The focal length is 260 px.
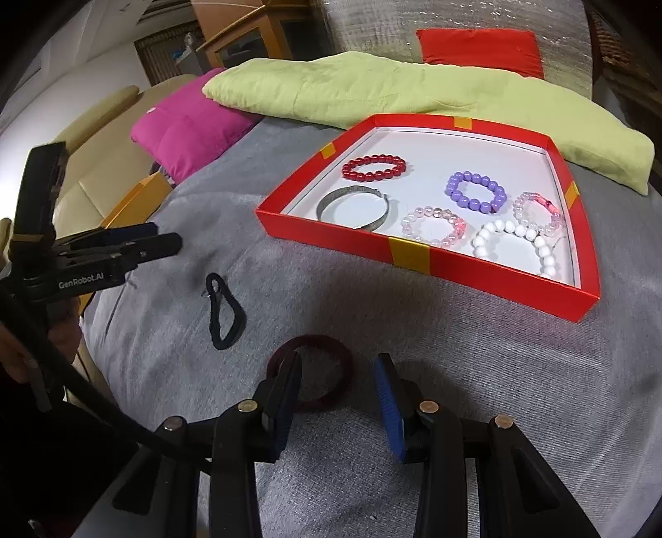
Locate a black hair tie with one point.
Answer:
[224,311]

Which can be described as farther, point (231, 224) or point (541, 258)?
point (231, 224)

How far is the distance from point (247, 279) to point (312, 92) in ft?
1.179

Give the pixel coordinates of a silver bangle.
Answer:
[354, 209]

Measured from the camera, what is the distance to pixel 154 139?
17.01 inches

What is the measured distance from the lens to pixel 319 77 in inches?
13.57

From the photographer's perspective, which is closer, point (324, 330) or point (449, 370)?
point (449, 370)

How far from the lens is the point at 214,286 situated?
0.210 m

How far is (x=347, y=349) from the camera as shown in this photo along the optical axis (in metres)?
0.144

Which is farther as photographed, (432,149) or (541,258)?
(432,149)

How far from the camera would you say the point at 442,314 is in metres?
0.141

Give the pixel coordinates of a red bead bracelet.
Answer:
[375, 168]

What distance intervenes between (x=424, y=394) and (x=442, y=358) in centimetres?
2.2

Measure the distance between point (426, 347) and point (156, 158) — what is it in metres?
0.694

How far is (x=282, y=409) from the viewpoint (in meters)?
0.081

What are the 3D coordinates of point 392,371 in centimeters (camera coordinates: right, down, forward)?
(2.3, 3.3, 9.9)

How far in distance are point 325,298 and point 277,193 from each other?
0.122m

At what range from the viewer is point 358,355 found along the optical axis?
0.461 ft

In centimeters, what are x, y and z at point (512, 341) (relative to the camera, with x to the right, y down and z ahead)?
(10.1, 2.9, 11.8)

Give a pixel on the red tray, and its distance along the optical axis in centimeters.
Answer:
[331, 234], 17.7 centimeters

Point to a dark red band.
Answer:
(321, 342)

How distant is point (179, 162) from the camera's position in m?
0.431
